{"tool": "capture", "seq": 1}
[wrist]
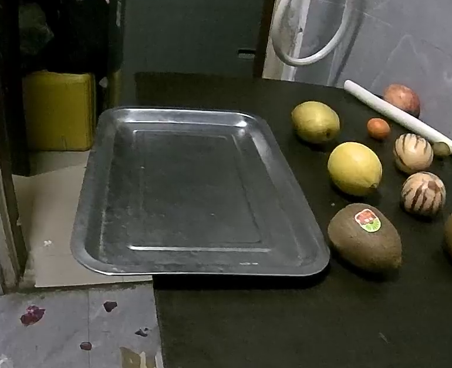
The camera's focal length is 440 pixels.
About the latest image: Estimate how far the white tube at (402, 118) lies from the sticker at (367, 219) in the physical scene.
400 millimeters.
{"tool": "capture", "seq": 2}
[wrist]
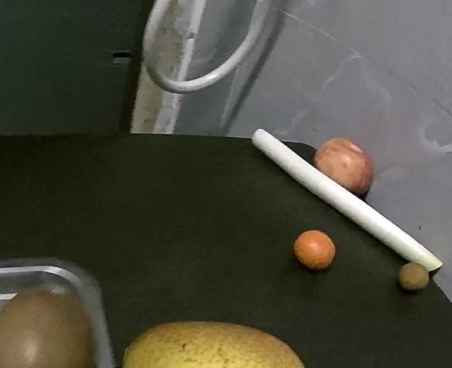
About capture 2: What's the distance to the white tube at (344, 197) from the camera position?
430 millimeters.
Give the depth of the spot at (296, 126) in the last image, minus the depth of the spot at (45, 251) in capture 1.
-739 millimeters.
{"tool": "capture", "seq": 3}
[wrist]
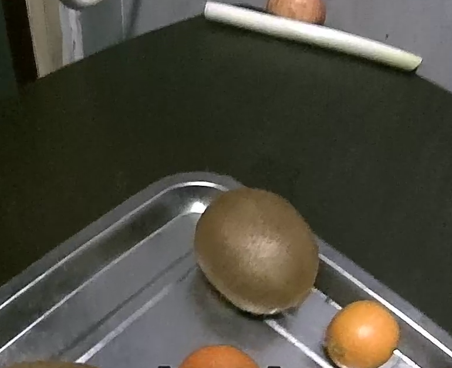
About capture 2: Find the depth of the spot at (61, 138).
421 millimeters.
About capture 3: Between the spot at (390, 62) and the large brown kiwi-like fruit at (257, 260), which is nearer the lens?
The large brown kiwi-like fruit at (257, 260).
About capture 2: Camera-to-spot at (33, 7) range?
872 millimeters.
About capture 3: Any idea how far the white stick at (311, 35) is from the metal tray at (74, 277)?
365 millimeters.
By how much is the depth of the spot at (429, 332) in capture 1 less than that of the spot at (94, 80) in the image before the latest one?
754 millimeters.
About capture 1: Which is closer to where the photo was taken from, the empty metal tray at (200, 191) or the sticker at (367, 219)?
The sticker.
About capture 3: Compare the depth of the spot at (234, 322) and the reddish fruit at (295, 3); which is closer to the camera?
The spot at (234, 322).
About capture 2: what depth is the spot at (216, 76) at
651 millimeters.
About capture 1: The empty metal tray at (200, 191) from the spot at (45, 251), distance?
1106 millimeters.
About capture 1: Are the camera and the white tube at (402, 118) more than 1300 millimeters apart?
No.
